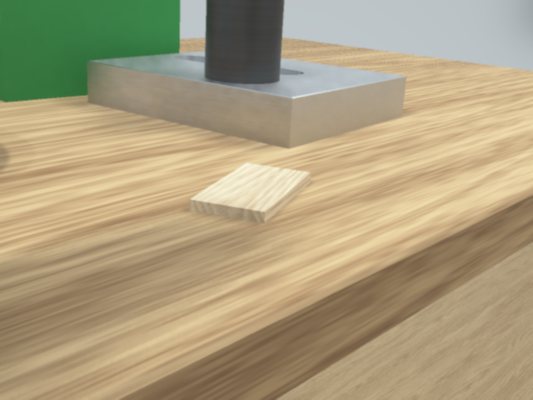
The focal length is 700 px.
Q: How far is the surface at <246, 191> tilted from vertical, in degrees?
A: 90
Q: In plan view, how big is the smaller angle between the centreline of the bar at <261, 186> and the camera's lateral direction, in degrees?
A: 70
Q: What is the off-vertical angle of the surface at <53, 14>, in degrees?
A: 0
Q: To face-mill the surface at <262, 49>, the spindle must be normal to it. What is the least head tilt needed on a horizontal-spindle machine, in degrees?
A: 0
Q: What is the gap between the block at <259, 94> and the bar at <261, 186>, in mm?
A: 54
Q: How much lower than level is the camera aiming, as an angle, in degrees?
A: 18
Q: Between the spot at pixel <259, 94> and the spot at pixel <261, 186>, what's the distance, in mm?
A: 100
